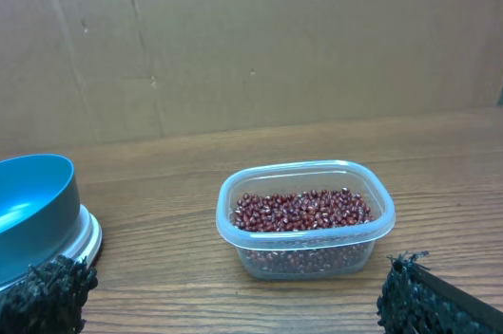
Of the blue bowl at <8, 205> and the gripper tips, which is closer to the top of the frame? the blue bowl at <8, 205>
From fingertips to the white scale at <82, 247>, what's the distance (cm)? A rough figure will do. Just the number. 30
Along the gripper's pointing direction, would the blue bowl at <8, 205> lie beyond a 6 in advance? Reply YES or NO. YES
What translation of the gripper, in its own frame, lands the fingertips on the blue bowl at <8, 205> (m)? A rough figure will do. left by 0.28, then down by 0.13, then forward by 0.24
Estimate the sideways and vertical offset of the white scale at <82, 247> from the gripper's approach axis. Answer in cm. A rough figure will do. left by 17, then down by 15
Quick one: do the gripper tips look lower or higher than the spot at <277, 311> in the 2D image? higher
